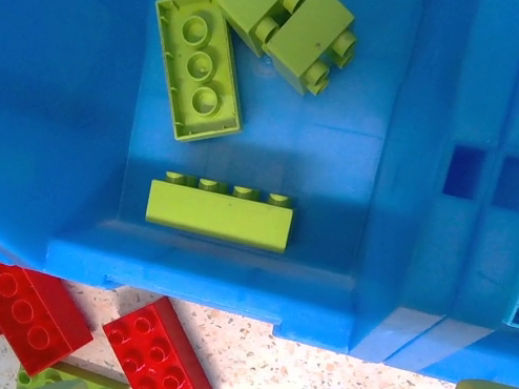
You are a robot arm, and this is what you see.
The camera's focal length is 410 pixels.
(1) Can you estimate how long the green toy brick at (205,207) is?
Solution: 2.5 inches.
